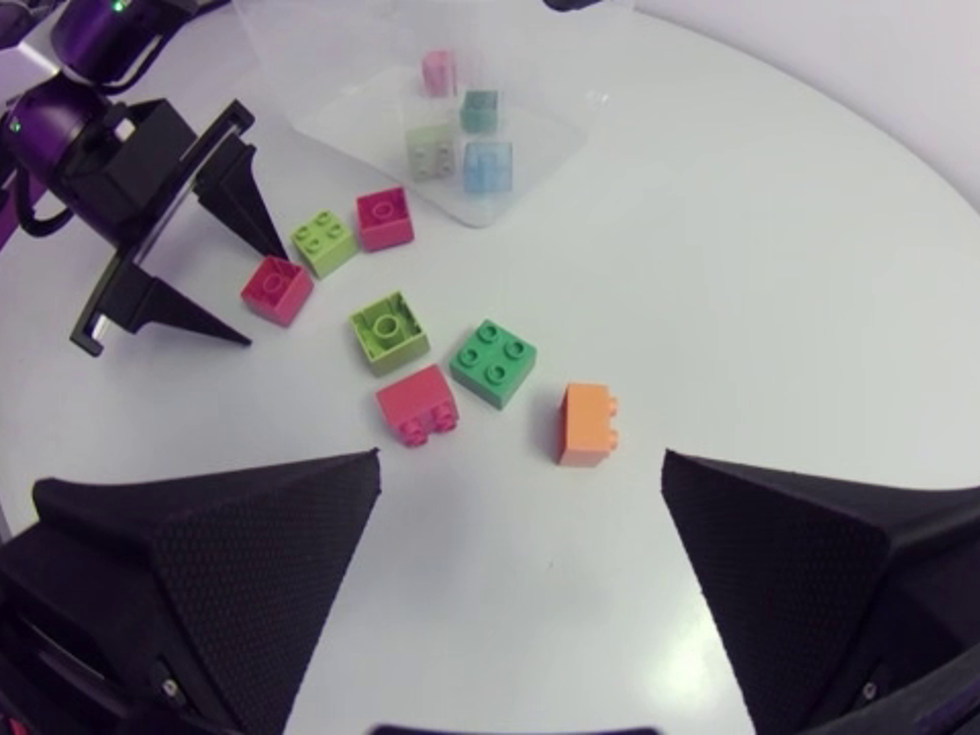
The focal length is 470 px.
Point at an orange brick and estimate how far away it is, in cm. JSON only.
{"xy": [586, 425], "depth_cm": 20.0}
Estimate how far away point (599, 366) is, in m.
0.248
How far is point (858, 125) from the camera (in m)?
0.412
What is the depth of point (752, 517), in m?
0.067
